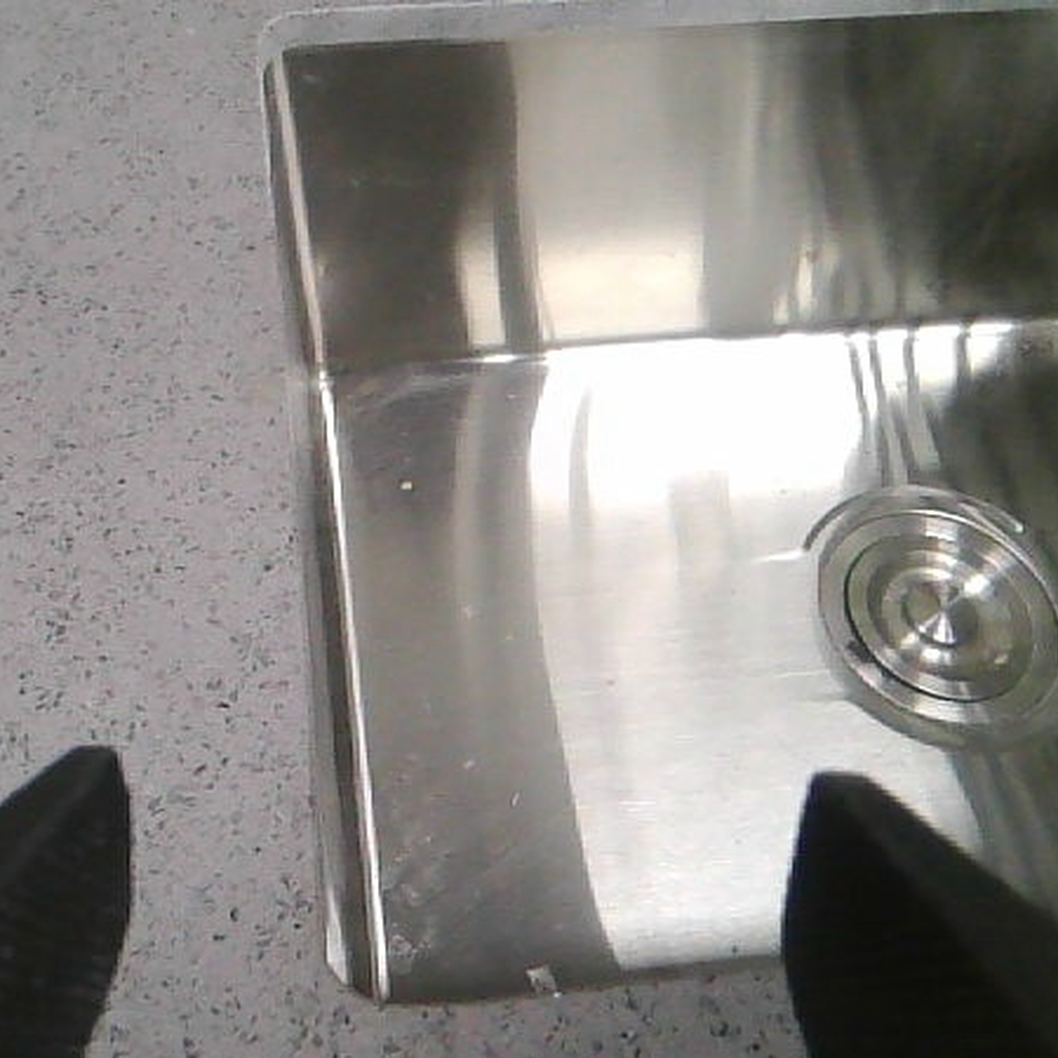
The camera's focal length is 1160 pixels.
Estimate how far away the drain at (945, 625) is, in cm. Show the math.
True size ≈ 12.5 cm
Edges: (911, 488), (975, 744)
Apparent size = √((975 - 911)² + (744 - 488)²) = 264 px
Distance = focal length × true size / apparent size = 1160 × 12.5 / 264 = 54.9 cm
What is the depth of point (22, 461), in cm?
31.8
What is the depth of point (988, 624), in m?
0.533
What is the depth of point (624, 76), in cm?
45.7
